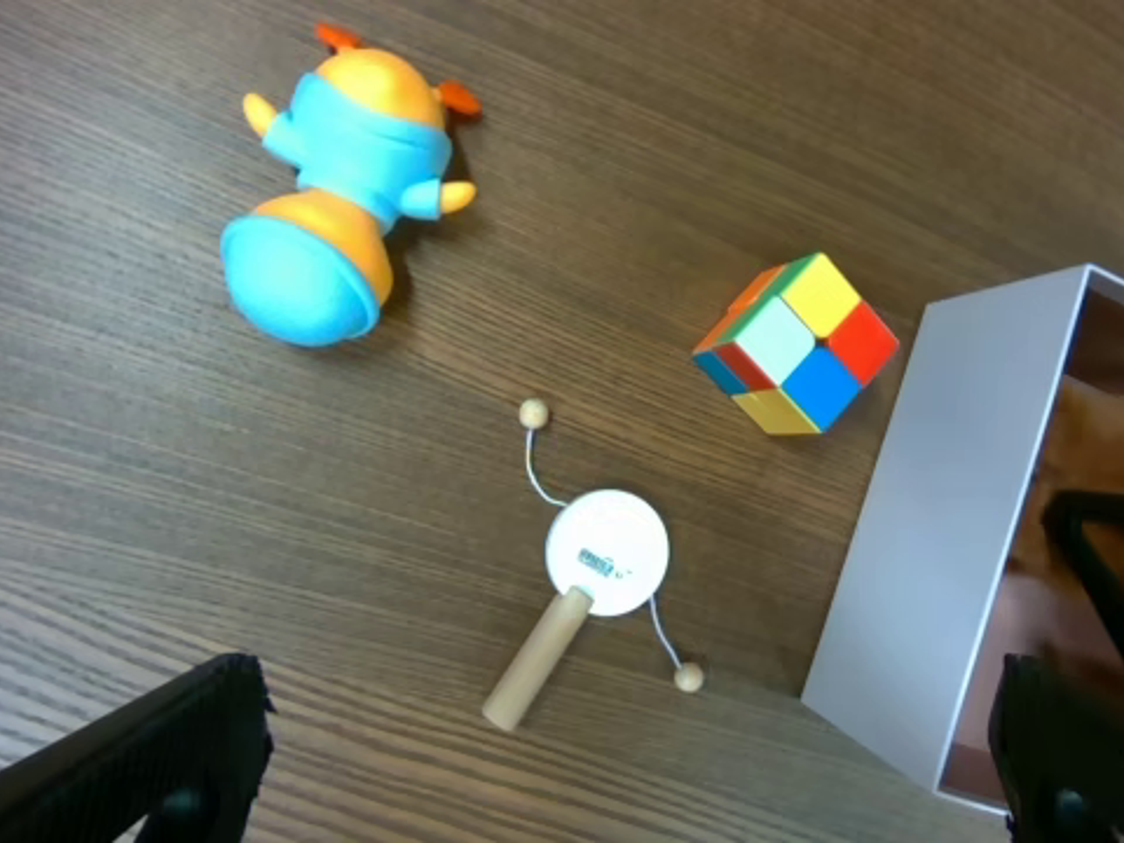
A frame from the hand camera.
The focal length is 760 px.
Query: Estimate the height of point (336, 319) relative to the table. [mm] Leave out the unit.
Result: 40
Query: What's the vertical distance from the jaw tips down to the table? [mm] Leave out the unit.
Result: 213
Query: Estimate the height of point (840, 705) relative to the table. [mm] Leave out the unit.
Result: 27
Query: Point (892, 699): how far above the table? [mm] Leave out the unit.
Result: 57
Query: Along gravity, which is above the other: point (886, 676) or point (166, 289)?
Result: point (886, 676)
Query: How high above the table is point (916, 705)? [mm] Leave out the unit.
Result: 68
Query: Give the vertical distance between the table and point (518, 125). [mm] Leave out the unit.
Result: 0
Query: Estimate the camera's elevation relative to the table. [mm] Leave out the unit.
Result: 306
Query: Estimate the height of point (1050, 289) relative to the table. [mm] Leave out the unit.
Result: 74
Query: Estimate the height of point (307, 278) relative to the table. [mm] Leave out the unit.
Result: 48
